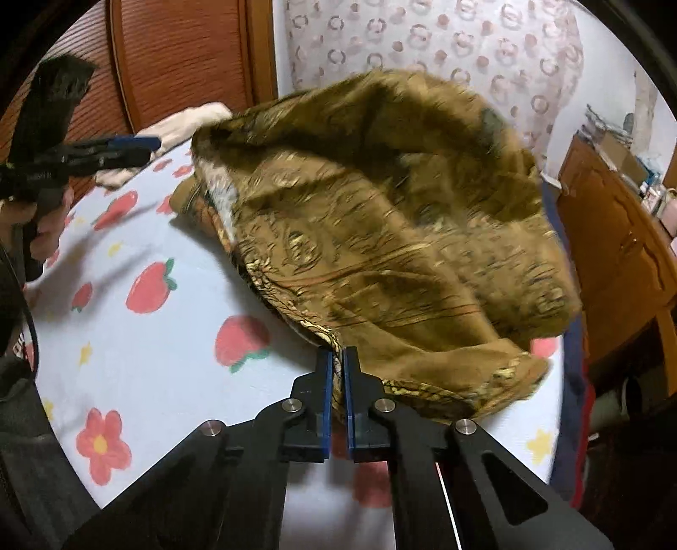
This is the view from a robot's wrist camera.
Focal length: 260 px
lens-to-flowered sheet at (139, 360) distance:
133 mm
lens-to-point (183, 122) distance:
339 mm
closer: point (378, 468) or point (242, 129):
Point (378, 468)
estimated depth of point (264, 389):
127 mm
